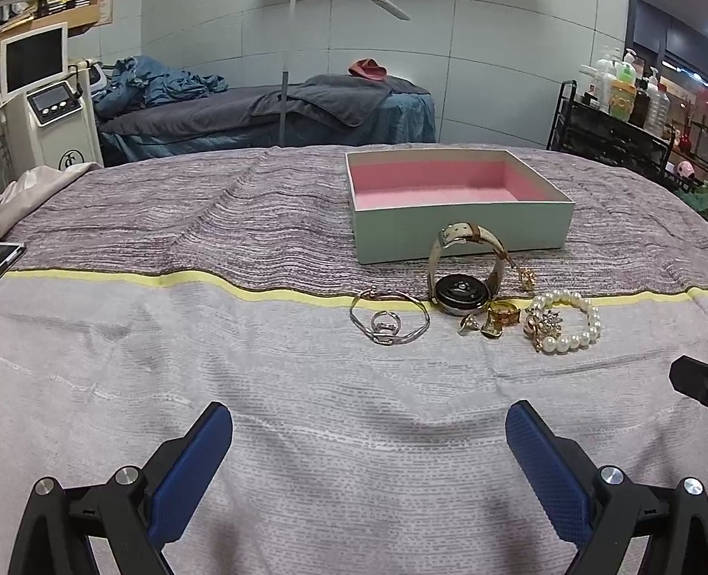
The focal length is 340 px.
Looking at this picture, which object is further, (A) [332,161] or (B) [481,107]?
(B) [481,107]

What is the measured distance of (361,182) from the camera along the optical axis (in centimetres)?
38.1

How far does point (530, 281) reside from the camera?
23.7 centimetres

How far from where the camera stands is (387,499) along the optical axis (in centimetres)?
12.5

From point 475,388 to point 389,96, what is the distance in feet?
3.137

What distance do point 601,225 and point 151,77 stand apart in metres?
2.035

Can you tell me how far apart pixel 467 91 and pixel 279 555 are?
5.216 feet

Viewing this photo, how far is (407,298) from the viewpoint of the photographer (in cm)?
24.1

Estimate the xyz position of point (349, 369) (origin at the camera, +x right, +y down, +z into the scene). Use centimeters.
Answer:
(-0.2, 4.4, 18.0)

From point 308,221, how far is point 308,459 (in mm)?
234

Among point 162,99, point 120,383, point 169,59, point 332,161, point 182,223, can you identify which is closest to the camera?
point 120,383

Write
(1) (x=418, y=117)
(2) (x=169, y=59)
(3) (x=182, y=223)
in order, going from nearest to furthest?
(3) (x=182, y=223) < (1) (x=418, y=117) < (2) (x=169, y=59)

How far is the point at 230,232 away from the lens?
310mm

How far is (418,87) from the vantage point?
46.26 inches

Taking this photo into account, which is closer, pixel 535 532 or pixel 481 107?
pixel 535 532

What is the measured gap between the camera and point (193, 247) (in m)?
0.270

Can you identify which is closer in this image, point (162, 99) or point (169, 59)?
point (162, 99)

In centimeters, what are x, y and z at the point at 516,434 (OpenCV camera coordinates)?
(5.4, 4.9, 9.7)

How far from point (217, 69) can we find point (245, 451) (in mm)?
2277

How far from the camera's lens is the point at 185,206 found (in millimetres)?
360

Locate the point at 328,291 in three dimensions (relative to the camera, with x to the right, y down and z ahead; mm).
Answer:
(-19, 3, 246)

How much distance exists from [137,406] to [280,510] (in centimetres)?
10.0

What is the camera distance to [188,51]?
168.3 centimetres
